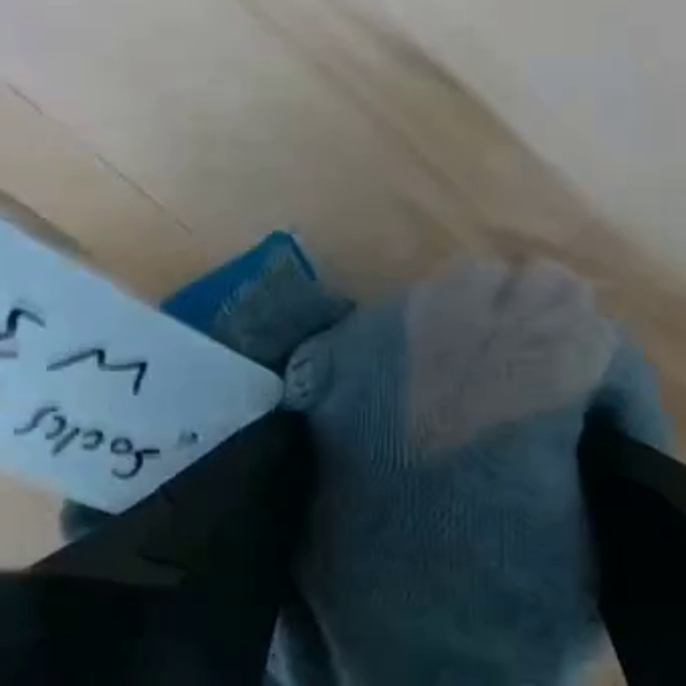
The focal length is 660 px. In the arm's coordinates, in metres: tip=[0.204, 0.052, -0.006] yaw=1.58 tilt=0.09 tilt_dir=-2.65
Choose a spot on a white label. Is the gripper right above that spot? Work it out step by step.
White label: at (45, 396)
Spot straight below the gripper: (436, 439)
Offset right in the picture ≈ -0.052 m
Offset up in the picture ≈ 0.016 m
Picture right, in the arm's axes = (cos(yaw), sin(yaw)) = (cos(1.58), sin(1.58)) = (-0.009, 1.000)
Picture up, in the arm's axes = (-sin(yaw), cos(yaw)) = (-1.000, -0.009)
Move = offset right × picture right + offset up × picture up = -0.052 × (-0.009, 1.000) + 0.016 × (-1.000, -0.009) = (-0.016, -0.052) m
Target = tip + move = (0.204, 0.052) + (-0.016, -0.052) = (0.188, 0.000) m
Length of the move = √((-0.016)² + (-0.052)²) = 0.054 m
Lined up (within 0.02 m)? 0.054 ≥ 0.02, so no
